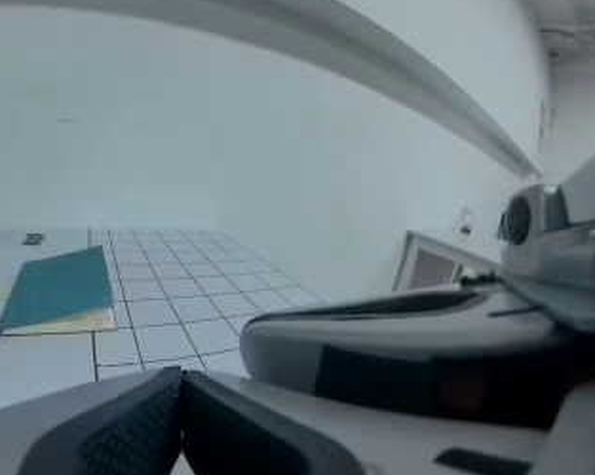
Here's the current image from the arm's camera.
**Question:** How far back from the lens is the spot at x=187, y=109? Answer in a sentence.
**Answer:** In this image, the depth of the spot at x=187, y=109 is roughly 698 mm.

**Question:** The spot at x=162, y=135 from the spot at x=362, y=377, distance? Answer in a sentence.
**Answer:** The real-world distance between the spot at x=162, y=135 and the spot at x=362, y=377 is approximately 762 mm.

**Question:** How far is the notebook from me, looking through this camera? Answer in a sentence.
**Answer:** The picture puts the notebook at a depth of 285 mm.

